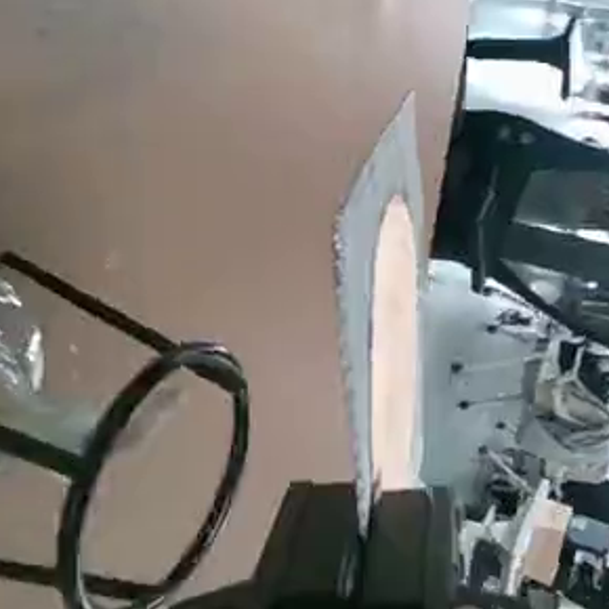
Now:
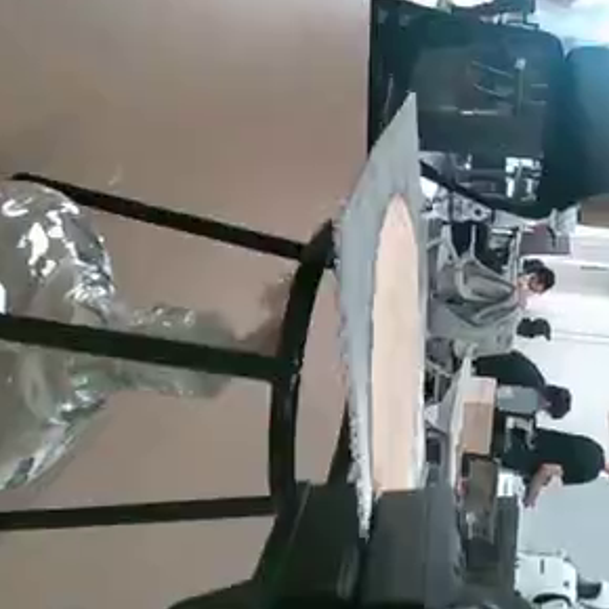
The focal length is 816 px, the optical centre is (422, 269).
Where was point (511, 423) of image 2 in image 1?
[580, 557]
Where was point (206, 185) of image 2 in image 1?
[218, 280]
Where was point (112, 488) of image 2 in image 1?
hidden
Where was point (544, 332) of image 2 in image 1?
out of view
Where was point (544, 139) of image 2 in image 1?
out of view
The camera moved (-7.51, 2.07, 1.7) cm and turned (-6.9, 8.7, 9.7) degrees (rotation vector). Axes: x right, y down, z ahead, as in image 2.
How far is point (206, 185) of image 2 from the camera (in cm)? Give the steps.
Same point in image 1: (218, 280)
Lens distortion: small
Corrected for the turn = (218, 280) rotated by (6.9, -8.7, -9.7) degrees = (76, 227)
Parallax in x = 76 - 206 = -130 px
Pixels from centre = 76 - 422 = -346 px
Depth = (focal length · move right - pixels from centre · move ahead) / parallax = (816 · (-7.51) - (-346) · 1.7) / (-130) = (-6128.16 - (-588.2)) / (-130) = -5539.96 / (-130) = 42.6 cm
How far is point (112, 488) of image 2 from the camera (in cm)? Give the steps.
Same point in image 1: hidden, so can't triangulate
Depth by eye ≈ 35.4 cm
